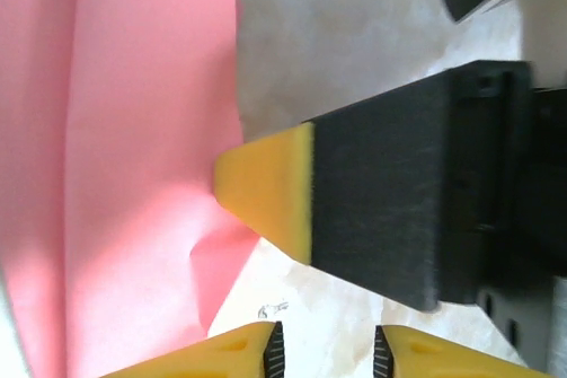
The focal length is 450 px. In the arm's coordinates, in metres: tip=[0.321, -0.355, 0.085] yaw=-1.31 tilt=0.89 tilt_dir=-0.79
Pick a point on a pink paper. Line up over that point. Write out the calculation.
Pink paper: at (104, 120)
Going straight down, the gripper lands at: (170, 280)
Offset right in the picture ≈ -0.019 m
Offset up in the picture ≈ 0.051 m
Picture right, in the arm's axes = (cos(yaw), sin(yaw)) = (cos(-1.31), sin(-1.31)) = (0.258, -0.966)
Picture up, in the arm's axes = (-sin(yaw), cos(yaw)) = (0.966, 0.258)
Move = offset right * picture right + offset up * picture up = -0.019 * (0.258, -0.966) + 0.051 * (0.966, 0.258) = (0.044, 0.032) m
New position = tip + move = (0.321, -0.355) + (0.044, 0.032) = (0.365, -0.323) m
Distance to move = sqrt(0.044^2 + 0.032^2) = 0.054 m
Lined up to begin with (within 0.02 m)? 0.054 >= 0.02, so no
